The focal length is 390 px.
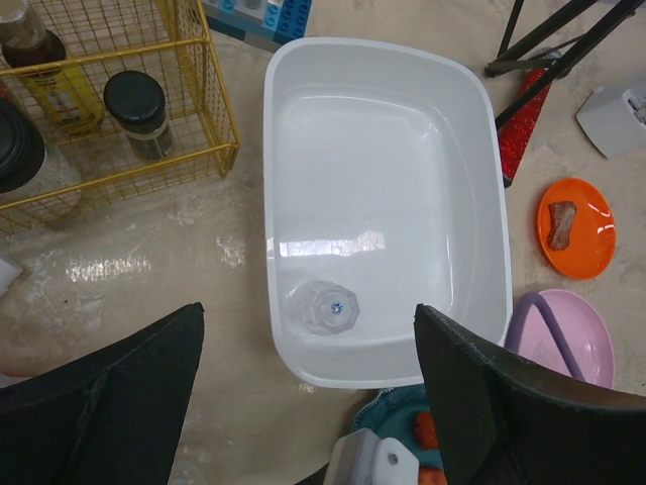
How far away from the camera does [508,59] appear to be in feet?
1.737

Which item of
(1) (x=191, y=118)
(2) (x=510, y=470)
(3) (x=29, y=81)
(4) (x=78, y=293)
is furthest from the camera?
(1) (x=191, y=118)

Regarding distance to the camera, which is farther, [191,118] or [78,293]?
[191,118]

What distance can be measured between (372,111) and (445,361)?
443 mm

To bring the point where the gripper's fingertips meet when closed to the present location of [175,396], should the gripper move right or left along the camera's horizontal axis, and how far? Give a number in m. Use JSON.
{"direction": "left", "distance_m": 0.039}

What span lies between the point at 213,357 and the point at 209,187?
0.182m

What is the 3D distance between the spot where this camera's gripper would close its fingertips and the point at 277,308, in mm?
215

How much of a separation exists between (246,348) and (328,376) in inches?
4.02

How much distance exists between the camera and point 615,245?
1.933 ft

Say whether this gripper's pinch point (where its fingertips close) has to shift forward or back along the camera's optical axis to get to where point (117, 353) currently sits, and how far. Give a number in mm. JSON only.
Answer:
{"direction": "back", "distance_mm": 53}

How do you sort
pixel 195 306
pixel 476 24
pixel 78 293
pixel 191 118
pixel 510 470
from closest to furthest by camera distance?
1. pixel 510 470
2. pixel 195 306
3. pixel 78 293
4. pixel 191 118
5. pixel 476 24

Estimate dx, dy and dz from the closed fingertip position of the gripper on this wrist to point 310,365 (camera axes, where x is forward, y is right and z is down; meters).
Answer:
(0.235, -0.010, 0.092)

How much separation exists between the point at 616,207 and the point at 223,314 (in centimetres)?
62.6

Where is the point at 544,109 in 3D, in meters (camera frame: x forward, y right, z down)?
(0.602, 0.333, -0.210)

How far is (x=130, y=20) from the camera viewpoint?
419mm

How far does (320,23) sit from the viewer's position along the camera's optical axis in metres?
0.498

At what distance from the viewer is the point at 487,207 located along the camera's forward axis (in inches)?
18.44

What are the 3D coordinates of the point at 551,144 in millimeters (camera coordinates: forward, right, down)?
(598, 341, -154)

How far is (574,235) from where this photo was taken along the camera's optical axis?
1.918 feet

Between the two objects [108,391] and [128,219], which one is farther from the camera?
[128,219]

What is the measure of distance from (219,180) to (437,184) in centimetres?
27.8

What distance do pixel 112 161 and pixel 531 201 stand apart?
545 millimetres

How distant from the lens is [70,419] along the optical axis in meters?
0.070

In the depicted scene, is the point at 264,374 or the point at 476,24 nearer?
the point at 264,374

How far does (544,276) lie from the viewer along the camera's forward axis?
564 millimetres

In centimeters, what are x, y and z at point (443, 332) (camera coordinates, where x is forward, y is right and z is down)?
(11.1, 3.2, 2.5)

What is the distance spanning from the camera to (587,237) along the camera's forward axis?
59.0 centimetres
